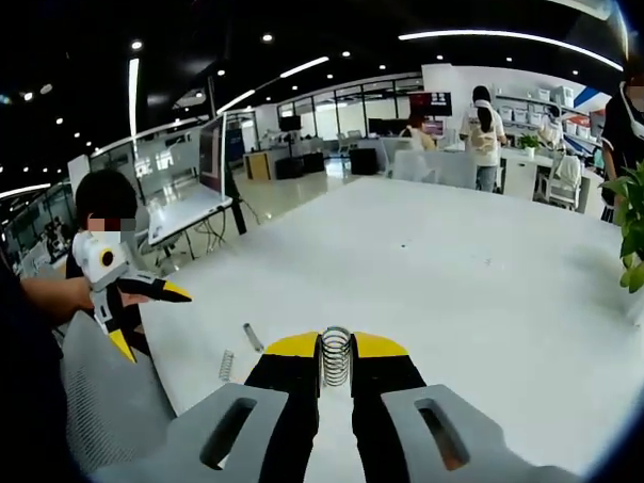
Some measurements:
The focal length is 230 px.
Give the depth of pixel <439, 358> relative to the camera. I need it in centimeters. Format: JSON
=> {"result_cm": 26}
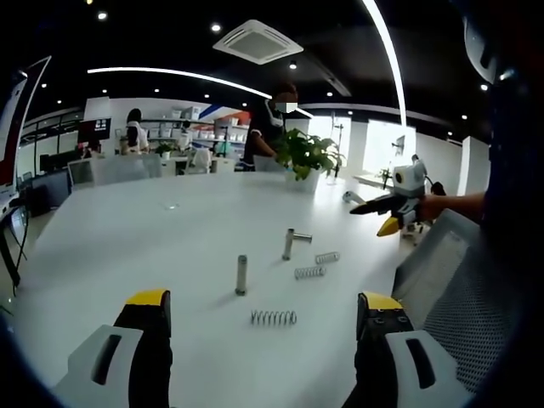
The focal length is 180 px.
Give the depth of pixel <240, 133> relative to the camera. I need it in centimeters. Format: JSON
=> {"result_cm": 514}
